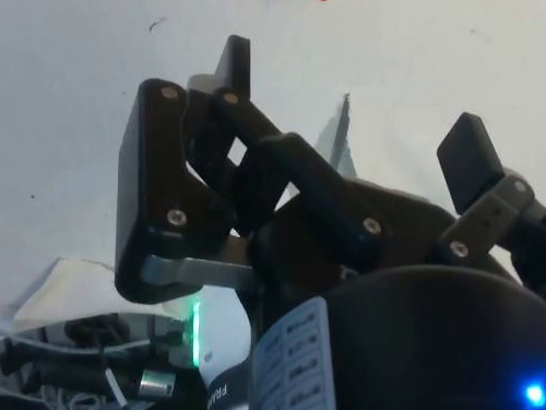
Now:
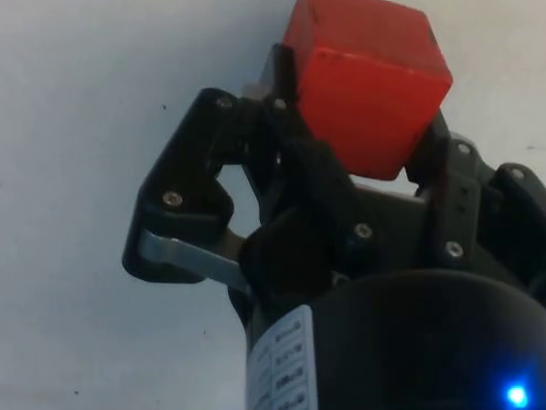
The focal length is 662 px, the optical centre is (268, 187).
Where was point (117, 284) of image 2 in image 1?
[106, 94]
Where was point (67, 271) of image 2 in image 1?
[64, 73]
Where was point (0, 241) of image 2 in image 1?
[11, 31]
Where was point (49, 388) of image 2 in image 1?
[8, 189]
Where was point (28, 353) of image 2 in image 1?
[0, 150]
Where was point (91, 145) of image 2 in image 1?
out of view
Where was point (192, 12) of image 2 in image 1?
out of view
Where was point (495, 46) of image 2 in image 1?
out of view
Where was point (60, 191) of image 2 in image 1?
out of view
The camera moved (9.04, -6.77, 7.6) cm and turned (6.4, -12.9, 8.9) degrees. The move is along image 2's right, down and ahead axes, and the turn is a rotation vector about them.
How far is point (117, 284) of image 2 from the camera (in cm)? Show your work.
In image 1: (106, 94)
Lens distortion: small
Corrected for the turn = (106, 94) rotated by (-6.4, 12.9, -8.9) degrees = (252, 184)
Disparity in x = 252 − 117 = 135 px
Pixels from centre = 252 − 268 = -16 px
Depth = (focal length × move right − pixels from centre × move ahead) ÷ disparity = (662 × 9.04 − (-16) × 7.6) ÷ 135 = (5984.48 − (-121.6)) ÷ 135 = 6106.08 ÷ 135 = 45.2 cm
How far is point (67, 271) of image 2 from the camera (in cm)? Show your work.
In image 1: (64, 73)
Lens distortion: small
Corrected for the turn = (64, 73) rotated by (-6.4, 12.9, -8.9) degrees = (211, 171)
Disparity in x = 211 − 67 = 144 px
Pixels from centre = 211 − 268 = -57 px
Depth = (focal length × move right − pixels from centre × move ahead) ÷ disparity = (662 × 9.04 − (-57) × 7.6) ÷ 144 = (5984.48 − (-433.2)) ÷ 144 = 6417.68 ÷ 144 = 44.6 cm
